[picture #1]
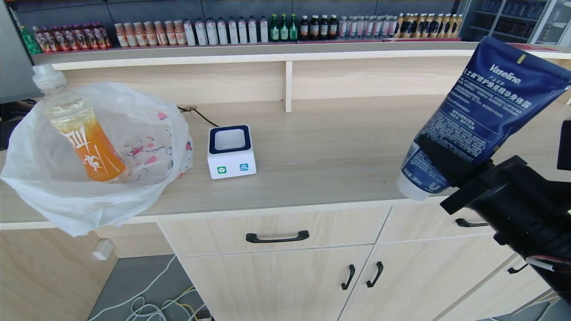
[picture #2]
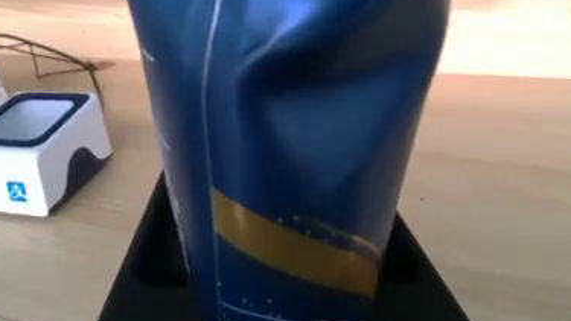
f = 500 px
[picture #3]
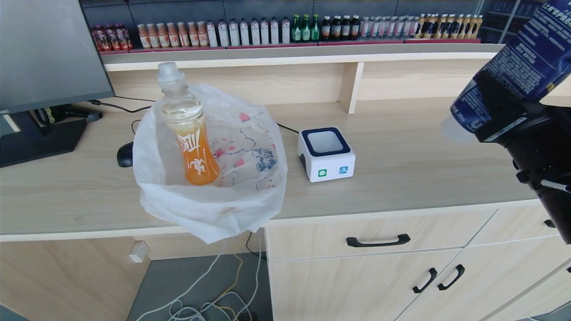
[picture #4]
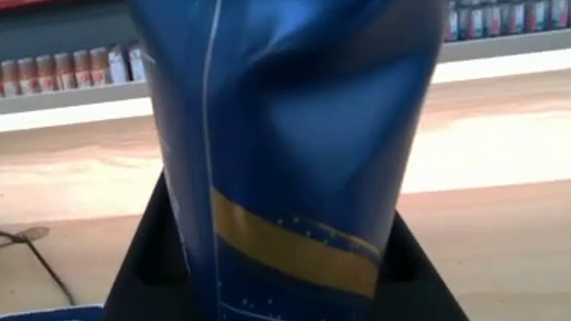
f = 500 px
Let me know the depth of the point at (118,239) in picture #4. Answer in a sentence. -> Seen from the camera, the point at (118,239) in picture #4 lies at a depth of 588mm.
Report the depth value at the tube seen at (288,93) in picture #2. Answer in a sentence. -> The distance from the camera to the tube seen at (288,93) in picture #2 is 48mm.
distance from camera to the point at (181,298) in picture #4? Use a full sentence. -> The distance between the camera and the point at (181,298) in picture #4 comes out to 75mm.
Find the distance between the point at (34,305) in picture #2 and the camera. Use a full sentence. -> The distance between the camera and the point at (34,305) in picture #2 comes out to 300mm.
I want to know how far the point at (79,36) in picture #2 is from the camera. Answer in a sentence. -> The distance between the lens and the point at (79,36) in picture #2 is 793mm.
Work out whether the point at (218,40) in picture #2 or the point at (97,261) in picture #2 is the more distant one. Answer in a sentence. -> For the point at (218,40) in picture #2 versus the point at (97,261) in picture #2, the deeper object is the point at (97,261) in picture #2.
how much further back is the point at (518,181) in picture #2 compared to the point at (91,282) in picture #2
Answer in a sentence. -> The difference in camera distance, the point at (518,181) in picture #2 minus the point at (91,282) in picture #2, is 85mm.
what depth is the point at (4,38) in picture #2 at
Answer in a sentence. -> Looking through the camera, the point at (4,38) in picture #2 is about 854mm away.
